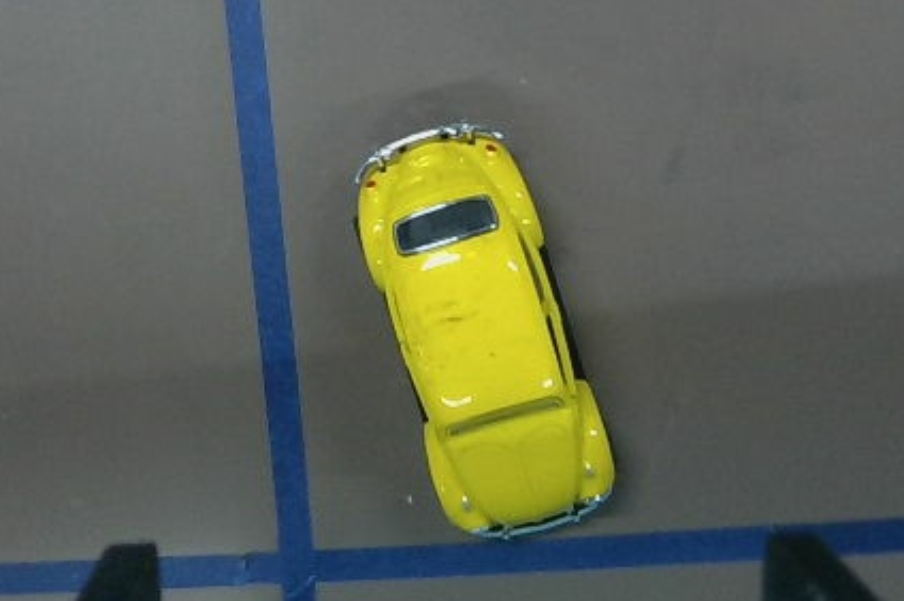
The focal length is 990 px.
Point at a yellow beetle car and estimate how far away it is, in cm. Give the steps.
Location: (450, 233)
Endpoints: (420, 132), (542, 530)
Apparent size = √((542 − 420)² + (530 − 132)²) = 416 px
Real size ≈ 11.3 cm
Depth = focal length × real size ÷ apparent size = 990 × 11.3 ÷ 416 = 26.9 cm
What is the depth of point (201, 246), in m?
0.285
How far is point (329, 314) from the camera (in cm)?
28.4
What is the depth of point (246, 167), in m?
0.282
